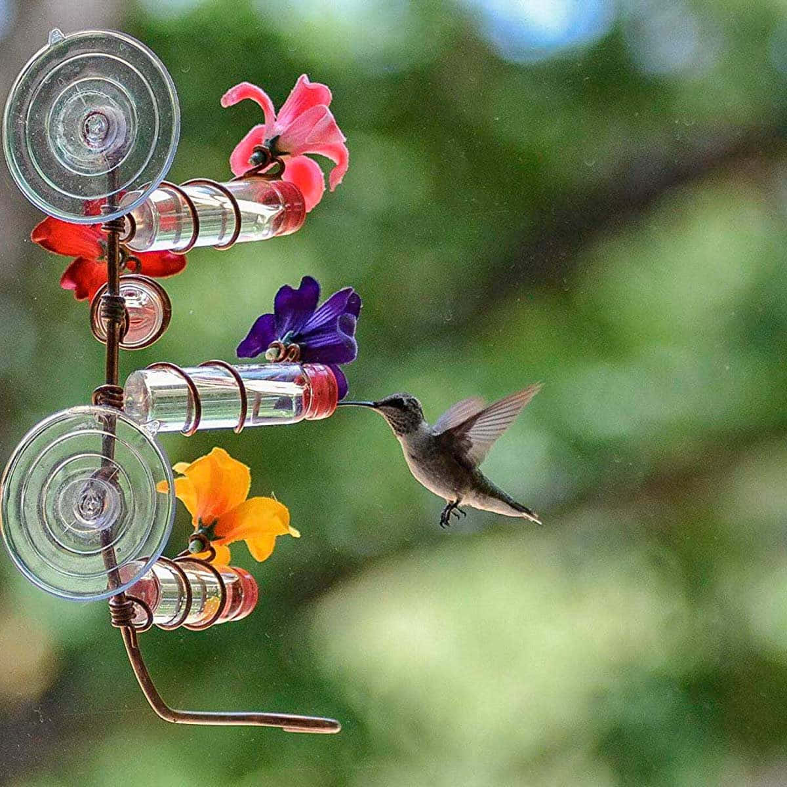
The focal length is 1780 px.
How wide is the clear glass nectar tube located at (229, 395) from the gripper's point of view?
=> The physical width of the clear glass nectar tube located at (229, 395) comes out to 2.3 cm.
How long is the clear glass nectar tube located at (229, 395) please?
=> The longest side of the clear glass nectar tube located at (229, 395) is approximately 7.8 cm.
